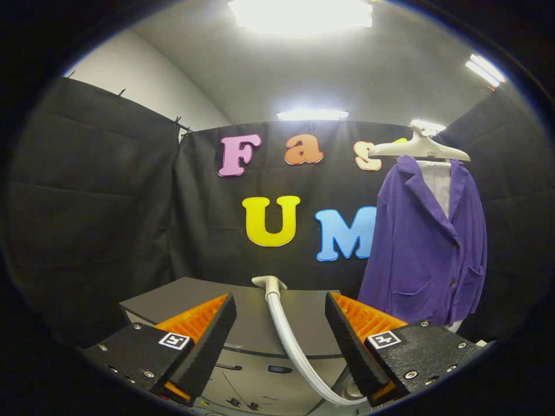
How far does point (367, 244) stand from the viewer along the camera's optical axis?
902 millimetres

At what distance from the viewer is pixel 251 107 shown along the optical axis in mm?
2262

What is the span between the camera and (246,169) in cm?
105.3

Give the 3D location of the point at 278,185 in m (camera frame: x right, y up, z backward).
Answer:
(0.008, 0.144, -1.030)

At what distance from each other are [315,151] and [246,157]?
1.330 feet

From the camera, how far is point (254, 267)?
93.4cm

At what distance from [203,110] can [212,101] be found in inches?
16.29

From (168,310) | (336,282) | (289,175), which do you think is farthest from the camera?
(289,175)

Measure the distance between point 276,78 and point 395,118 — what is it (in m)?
1.957

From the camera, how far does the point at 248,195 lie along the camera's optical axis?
1.017m

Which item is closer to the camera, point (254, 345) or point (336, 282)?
point (254, 345)

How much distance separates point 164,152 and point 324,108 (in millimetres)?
2288

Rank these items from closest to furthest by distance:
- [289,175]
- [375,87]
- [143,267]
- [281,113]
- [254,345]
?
1. [254,345]
2. [143,267]
3. [289,175]
4. [375,87]
5. [281,113]

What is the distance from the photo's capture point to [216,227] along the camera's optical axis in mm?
978

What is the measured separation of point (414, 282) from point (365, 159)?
886 mm

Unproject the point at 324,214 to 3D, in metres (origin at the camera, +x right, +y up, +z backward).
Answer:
(0.247, -0.035, -0.972)

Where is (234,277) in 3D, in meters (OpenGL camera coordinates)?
(-0.230, -0.420, -0.922)

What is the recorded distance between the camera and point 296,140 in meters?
1.087

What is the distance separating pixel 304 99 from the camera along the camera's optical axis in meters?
2.115

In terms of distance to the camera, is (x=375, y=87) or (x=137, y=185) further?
(x=375, y=87)

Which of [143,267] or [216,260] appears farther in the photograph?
[216,260]

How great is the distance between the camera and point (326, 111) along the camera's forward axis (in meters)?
2.367

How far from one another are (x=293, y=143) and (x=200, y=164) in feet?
1.914
